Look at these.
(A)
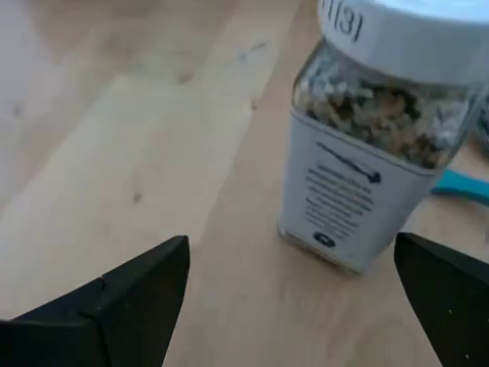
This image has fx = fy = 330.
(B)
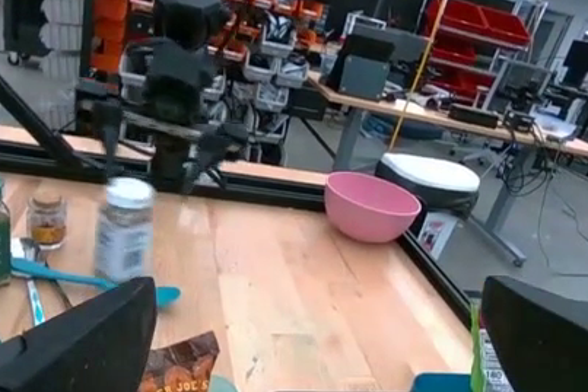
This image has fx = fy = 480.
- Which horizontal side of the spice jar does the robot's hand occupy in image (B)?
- Right.
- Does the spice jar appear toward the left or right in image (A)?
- Right.
